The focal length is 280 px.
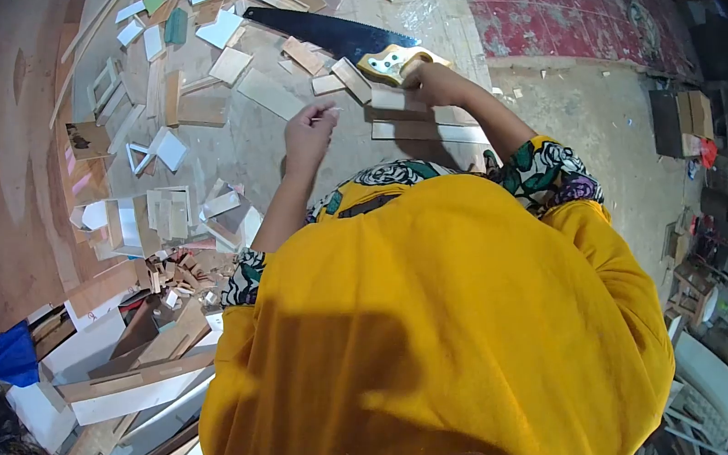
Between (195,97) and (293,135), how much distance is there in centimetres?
30.2

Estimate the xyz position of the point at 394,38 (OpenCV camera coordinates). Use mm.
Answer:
(59, -354, 440)

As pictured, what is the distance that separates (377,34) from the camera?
1.444 feet

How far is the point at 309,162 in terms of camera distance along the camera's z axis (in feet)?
1.262

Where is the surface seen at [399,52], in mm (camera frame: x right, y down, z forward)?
(67, -321, 440)

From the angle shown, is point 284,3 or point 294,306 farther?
point 284,3

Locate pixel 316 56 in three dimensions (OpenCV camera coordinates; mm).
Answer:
(-87, -318, 448)

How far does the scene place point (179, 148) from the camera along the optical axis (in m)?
0.485

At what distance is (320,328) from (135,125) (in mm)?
672

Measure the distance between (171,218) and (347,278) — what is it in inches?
19.44

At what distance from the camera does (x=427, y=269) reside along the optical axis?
19.1 centimetres

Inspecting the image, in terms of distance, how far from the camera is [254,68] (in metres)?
0.463

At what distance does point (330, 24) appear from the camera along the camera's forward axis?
0.437m

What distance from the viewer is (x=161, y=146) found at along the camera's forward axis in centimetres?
47.9

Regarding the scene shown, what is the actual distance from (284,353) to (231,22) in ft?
1.997

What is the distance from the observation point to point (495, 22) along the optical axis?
2.926ft

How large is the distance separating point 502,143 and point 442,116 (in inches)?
7.58

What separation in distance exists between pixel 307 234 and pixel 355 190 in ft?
0.318

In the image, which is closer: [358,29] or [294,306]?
[294,306]

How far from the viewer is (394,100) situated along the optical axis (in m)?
0.432
